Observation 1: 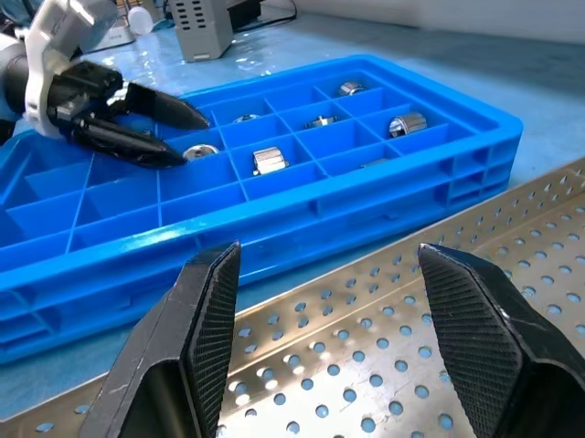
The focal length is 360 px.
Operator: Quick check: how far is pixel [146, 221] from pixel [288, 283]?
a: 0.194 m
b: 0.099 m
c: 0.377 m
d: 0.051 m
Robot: b
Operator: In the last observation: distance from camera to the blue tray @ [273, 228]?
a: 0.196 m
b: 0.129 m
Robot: a
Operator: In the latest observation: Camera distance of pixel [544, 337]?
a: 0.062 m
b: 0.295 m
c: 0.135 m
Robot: a
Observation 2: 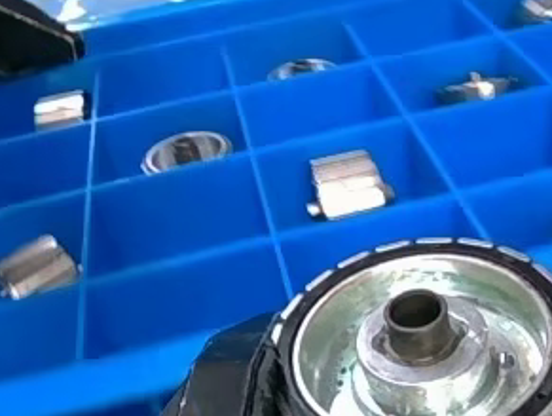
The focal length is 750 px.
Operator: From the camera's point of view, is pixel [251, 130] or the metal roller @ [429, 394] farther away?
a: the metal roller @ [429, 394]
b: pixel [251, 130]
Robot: b
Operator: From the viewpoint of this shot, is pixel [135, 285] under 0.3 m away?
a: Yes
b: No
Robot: a
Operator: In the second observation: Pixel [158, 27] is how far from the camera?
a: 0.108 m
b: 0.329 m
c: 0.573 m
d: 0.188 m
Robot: b
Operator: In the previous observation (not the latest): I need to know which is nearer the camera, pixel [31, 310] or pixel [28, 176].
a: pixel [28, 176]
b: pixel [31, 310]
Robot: b
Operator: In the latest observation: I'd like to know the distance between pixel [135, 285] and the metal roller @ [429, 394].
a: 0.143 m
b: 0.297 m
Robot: a
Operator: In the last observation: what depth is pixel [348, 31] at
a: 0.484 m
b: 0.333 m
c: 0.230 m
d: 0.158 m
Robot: b
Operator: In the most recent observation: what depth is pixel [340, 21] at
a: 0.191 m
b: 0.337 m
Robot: b
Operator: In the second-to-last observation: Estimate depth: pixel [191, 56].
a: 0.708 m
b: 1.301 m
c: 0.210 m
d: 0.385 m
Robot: a
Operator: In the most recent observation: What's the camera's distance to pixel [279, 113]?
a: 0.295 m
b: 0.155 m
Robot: a
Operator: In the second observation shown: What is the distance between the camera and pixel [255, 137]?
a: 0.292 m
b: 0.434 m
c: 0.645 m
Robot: a
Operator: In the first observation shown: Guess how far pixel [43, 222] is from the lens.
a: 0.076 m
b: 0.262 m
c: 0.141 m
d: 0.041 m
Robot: b
